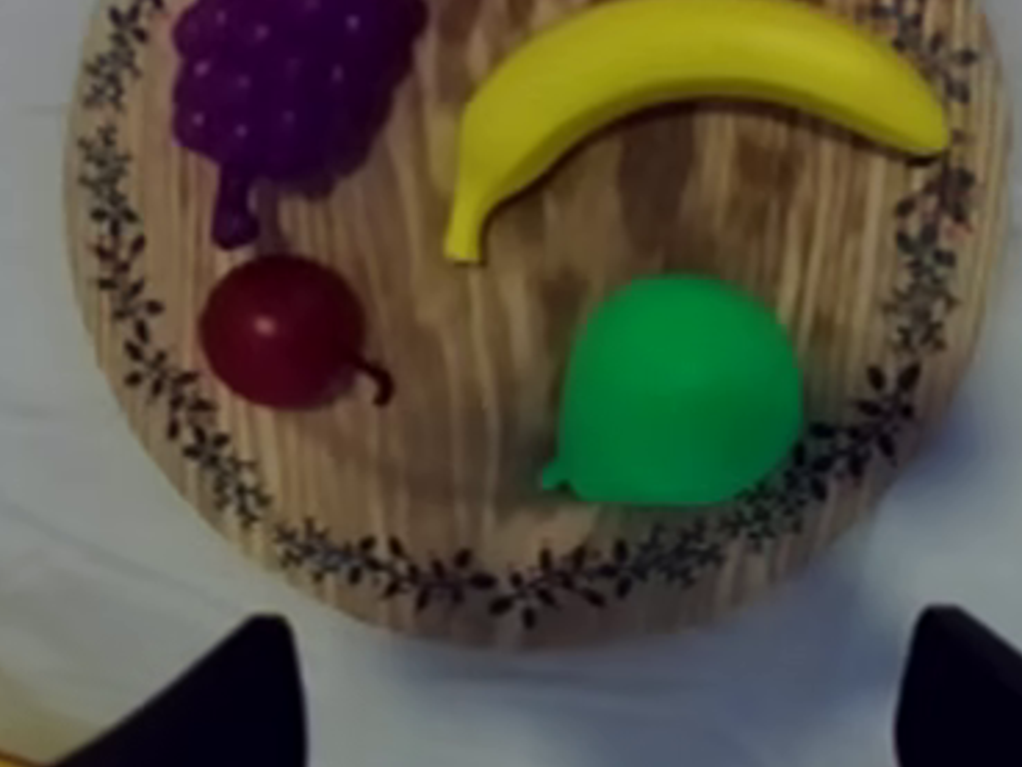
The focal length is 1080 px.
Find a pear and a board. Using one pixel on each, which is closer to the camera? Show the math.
Pear: at (677, 391), depth ≈ 30.8 cm
Board: at (486, 494), depth ≈ 37.8 cm
Comparison: 30.8 < 37.8
Closer: pear
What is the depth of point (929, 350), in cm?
33.0
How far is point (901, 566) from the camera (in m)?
0.36
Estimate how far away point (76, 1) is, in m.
0.37
